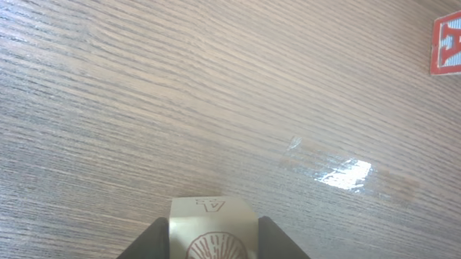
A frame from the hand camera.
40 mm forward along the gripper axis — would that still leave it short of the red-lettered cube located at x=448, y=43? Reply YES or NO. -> YES
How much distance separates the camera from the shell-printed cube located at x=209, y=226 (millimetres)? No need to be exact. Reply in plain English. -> Its depth is about 84 mm.
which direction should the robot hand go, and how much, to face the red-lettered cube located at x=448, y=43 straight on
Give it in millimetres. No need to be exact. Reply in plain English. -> Shift 120 mm to the right and 61 mm up.
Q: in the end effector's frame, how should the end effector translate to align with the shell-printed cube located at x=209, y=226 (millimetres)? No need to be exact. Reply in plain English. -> It needs 1 mm to the left and 9 mm up.
